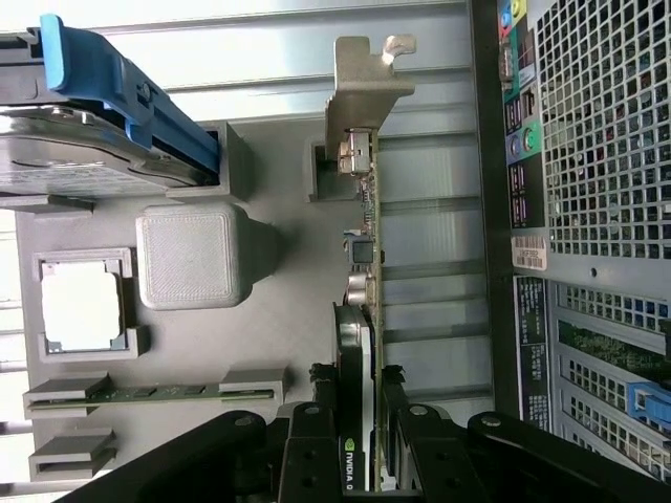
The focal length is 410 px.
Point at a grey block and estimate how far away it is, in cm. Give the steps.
Position in the image: (194, 256)
Edge pixels: (208, 202), (214, 309)
Apparent size = √((214 - 208)² + (309 - 202)²) = 107 px
True size ≈ 2.9 cm
Depth = focal length · true size / apparent size = 410 · 2.9 / 107 = 11.1 cm
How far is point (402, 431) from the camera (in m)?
0.10
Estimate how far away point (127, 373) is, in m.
0.25
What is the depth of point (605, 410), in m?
0.19
